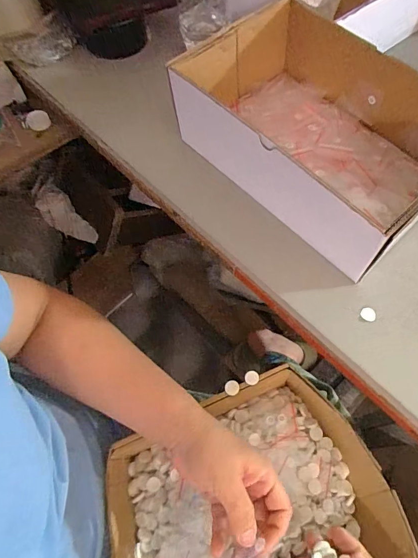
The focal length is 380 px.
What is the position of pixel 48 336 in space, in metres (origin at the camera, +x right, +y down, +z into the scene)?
(-0.150, 0.054, 0.385)

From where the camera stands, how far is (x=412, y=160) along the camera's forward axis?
0.43 metres

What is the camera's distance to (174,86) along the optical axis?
0.40 metres

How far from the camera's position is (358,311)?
1.235ft

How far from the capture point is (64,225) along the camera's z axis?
91.0cm

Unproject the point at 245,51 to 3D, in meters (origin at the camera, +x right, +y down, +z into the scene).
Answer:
(0.047, -0.276, 0.448)

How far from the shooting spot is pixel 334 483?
1.350 feet

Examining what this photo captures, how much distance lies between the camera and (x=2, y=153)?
58.8 centimetres

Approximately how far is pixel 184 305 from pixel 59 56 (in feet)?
2.34

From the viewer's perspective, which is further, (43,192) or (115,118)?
(43,192)

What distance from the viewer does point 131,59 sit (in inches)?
22.28

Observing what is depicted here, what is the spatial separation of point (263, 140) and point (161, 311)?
85.9 cm

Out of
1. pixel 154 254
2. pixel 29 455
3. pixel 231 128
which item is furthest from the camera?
pixel 154 254

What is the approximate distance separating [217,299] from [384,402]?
2.488 feet

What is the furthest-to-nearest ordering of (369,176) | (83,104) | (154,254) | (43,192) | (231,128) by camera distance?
(154,254)
(43,192)
(83,104)
(369,176)
(231,128)

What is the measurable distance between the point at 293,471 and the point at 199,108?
399mm

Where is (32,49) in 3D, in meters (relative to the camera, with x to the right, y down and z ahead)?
(-0.241, -0.321, 0.550)

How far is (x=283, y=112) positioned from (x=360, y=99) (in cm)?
9.6

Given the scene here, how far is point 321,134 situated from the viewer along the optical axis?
1.467 ft

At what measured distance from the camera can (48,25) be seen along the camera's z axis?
21.42 inches

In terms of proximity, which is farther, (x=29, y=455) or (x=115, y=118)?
(x=115, y=118)

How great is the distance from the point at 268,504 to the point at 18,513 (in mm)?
193

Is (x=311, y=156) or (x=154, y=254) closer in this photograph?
(x=311, y=156)
